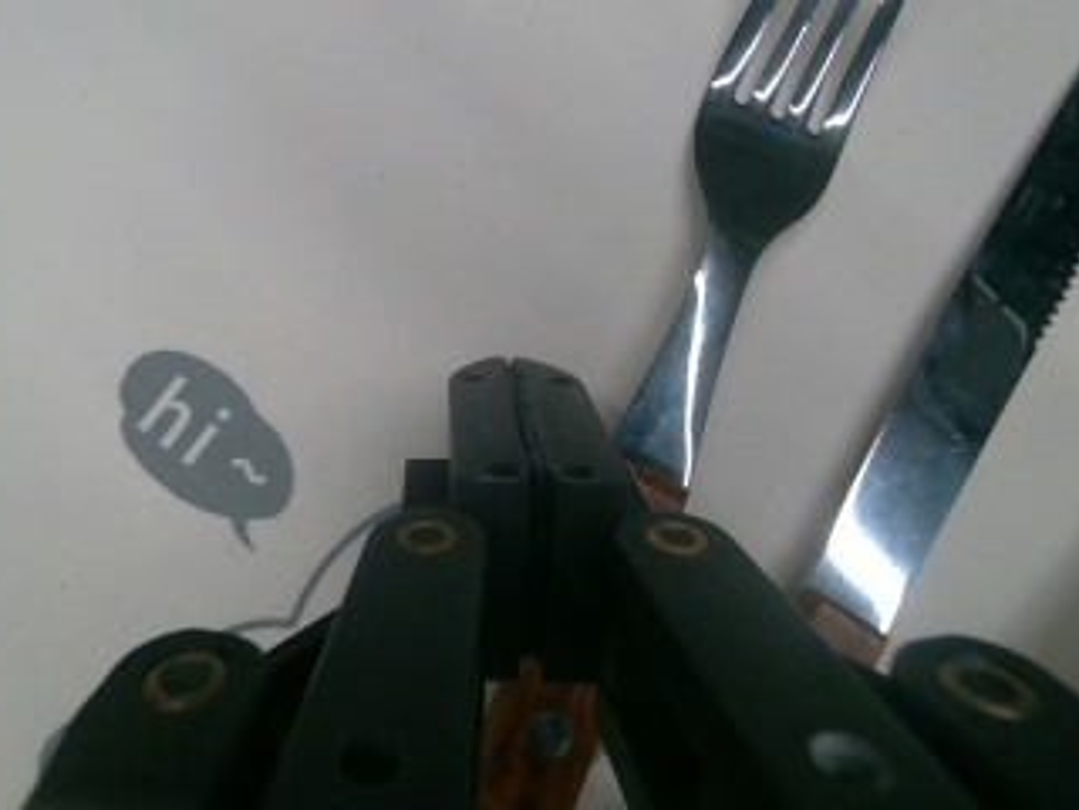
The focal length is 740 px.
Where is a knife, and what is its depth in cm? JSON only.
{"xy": [1016, 281], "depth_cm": 11.3}
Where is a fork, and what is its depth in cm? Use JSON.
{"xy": [767, 160], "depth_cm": 11.8}
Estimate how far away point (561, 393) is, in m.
0.092
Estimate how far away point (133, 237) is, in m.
0.116
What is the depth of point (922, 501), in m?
0.106
